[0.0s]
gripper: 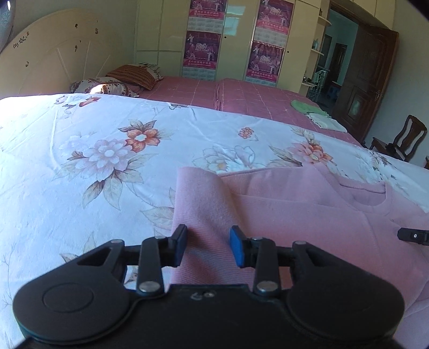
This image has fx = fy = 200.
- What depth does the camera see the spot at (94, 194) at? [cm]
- It's 19 centimeters away.
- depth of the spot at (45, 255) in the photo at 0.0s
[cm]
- About 13 centimeters from the camera.
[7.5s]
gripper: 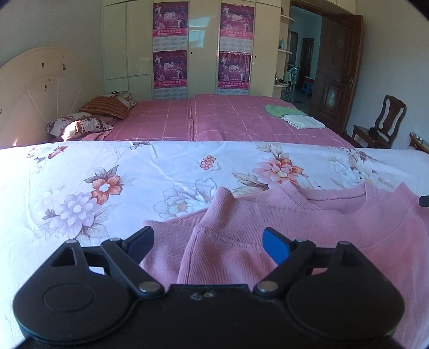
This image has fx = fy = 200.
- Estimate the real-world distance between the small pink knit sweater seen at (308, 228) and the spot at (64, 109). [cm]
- About 162 centimeters.
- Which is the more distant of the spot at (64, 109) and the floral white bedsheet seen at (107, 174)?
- The more distant is the spot at (64, 109).
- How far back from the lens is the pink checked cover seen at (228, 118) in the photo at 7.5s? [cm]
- Approximately 122 centimeters.
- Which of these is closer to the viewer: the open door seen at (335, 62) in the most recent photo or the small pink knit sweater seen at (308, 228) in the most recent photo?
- The small pink knit sweater, it seems.
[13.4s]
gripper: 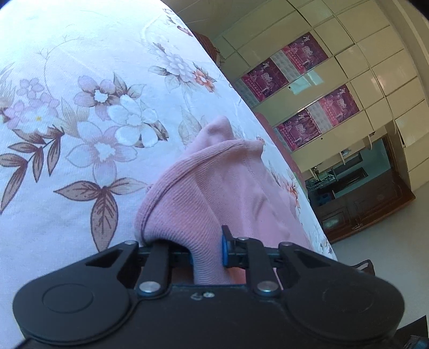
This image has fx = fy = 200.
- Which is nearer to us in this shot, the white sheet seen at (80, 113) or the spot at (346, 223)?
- It looks like the white sheet seen at (80, 113) is nearer.
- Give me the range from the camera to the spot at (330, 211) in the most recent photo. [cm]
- The depth is 307 centimeters.
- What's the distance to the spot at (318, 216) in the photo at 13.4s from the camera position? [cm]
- Approximately 321 centimeters.
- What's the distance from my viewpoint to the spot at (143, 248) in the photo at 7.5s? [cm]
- The depth is 12 centimeters.
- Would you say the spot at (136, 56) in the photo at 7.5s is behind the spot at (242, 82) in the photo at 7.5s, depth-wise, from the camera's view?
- no
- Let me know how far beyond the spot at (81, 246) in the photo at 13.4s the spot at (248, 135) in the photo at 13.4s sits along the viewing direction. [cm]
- It's 27 centimeters farther away.
